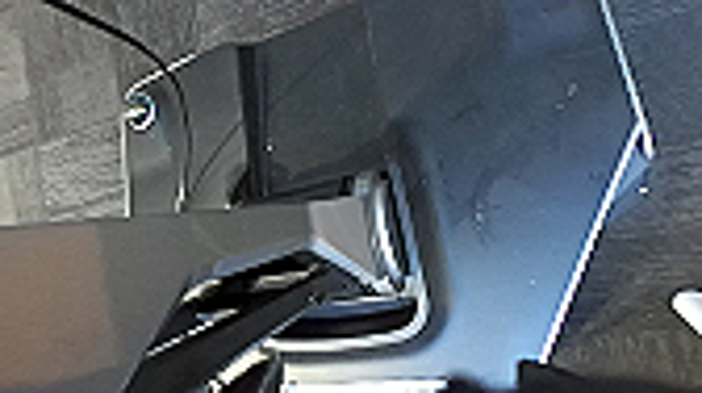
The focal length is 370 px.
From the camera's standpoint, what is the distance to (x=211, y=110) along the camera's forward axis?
1.705ft

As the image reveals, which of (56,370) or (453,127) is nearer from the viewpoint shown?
(56,370)

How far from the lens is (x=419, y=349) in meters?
0.383

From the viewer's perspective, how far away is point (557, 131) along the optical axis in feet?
1.181

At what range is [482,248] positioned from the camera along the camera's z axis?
373mm

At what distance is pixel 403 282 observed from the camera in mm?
374

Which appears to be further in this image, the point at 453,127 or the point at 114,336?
the point at 453,127

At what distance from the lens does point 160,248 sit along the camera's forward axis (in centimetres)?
13.5

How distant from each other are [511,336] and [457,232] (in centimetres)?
11.3

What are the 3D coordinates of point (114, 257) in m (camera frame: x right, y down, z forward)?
(-0.074, 0.019, 0.119)

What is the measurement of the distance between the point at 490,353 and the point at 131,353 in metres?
0.342

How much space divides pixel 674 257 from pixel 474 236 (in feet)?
1.229

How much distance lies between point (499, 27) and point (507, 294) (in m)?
0.281

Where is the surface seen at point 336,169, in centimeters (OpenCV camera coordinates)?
(-0.6, -3.9, 46.5)

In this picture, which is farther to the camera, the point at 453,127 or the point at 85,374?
the point at 453,127

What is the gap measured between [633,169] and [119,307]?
0.423 meters

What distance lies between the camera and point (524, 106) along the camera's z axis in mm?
373

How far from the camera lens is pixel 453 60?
0.404 metres

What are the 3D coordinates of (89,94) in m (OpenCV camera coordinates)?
(-0.659, -0.277, 0.952)

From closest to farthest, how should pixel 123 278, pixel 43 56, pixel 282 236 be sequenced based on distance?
pixel 123 278 → pixel 282 236 → pixel 43 56

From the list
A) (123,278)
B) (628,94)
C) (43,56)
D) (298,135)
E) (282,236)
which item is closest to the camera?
(123,278)

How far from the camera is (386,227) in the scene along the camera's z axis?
33.4 centimetres

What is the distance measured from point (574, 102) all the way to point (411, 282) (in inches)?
9.48
